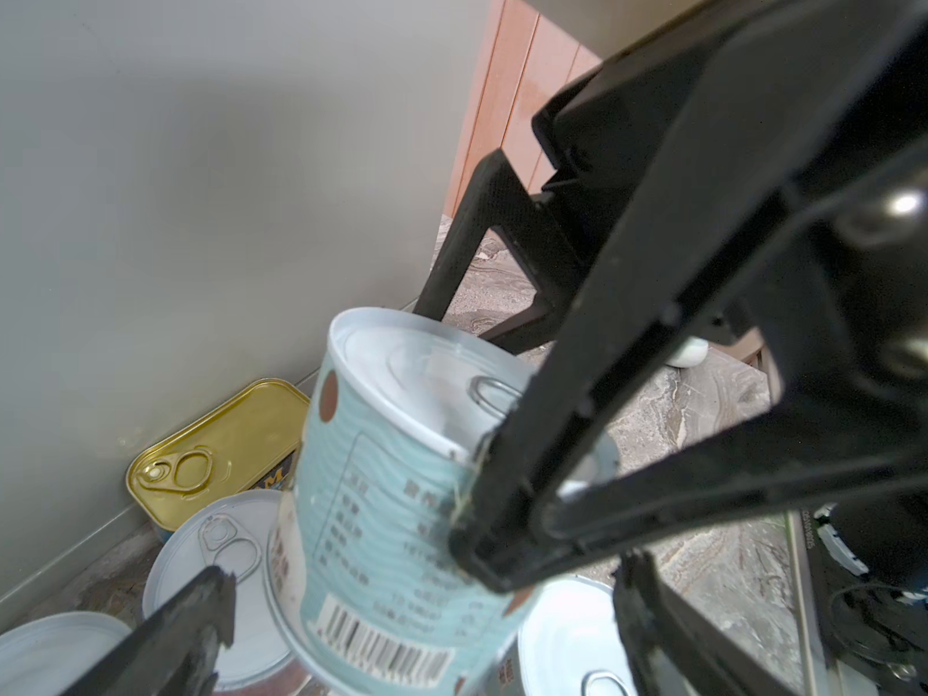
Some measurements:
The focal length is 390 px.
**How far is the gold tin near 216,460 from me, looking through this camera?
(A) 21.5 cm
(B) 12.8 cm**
A

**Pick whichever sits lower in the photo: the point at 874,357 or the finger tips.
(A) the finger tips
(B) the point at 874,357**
A

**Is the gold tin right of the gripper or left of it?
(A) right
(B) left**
B

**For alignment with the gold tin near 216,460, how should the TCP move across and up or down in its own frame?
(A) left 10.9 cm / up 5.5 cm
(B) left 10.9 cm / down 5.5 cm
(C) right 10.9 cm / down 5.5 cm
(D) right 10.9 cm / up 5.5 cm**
B

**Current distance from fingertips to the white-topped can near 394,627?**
1.5 cm

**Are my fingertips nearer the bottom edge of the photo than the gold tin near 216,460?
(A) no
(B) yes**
B

